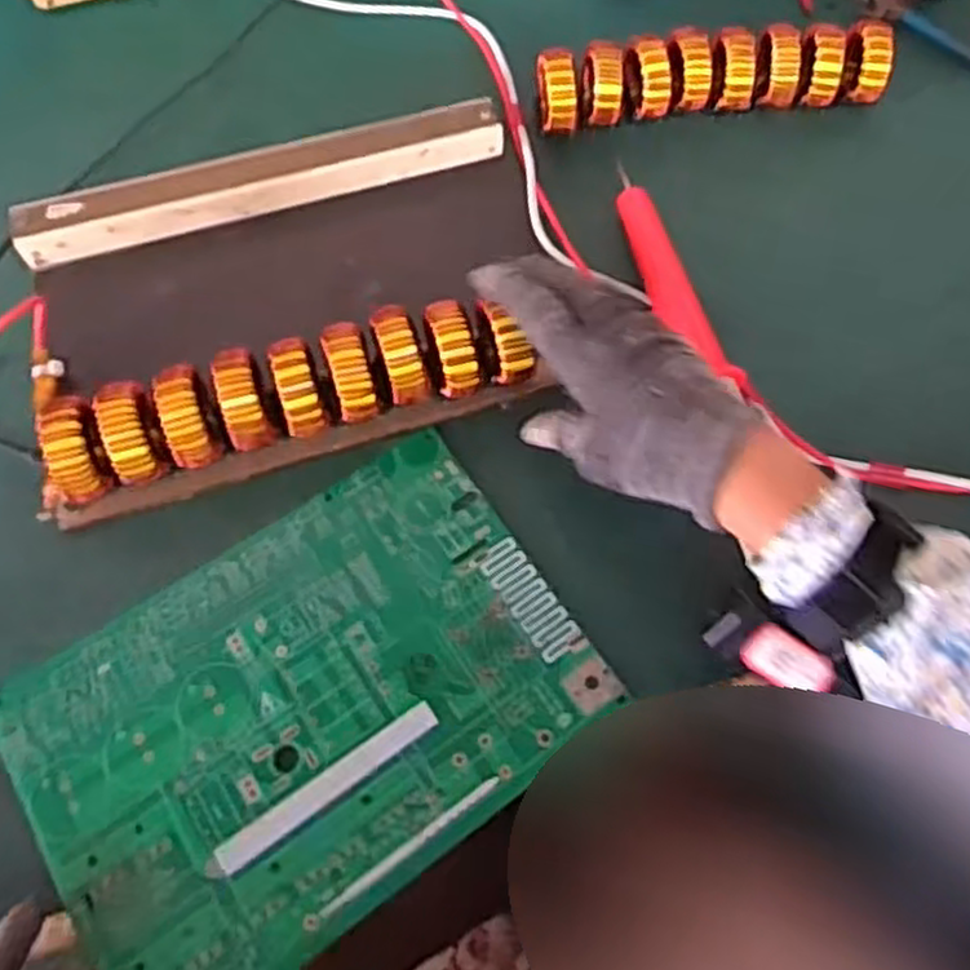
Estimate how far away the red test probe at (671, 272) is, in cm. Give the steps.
Edge pixels: (621, 171), (736, 387)
Real size ≈ 14.8 cm
Size in the image = sqrt((736 - 621)^2 + (387 - 171)^2) = 245 px
Focal length ≈ 920 px
Distance = focal length * real size / size in the image = 920 * 14.8 / 245 = 55.6 cm
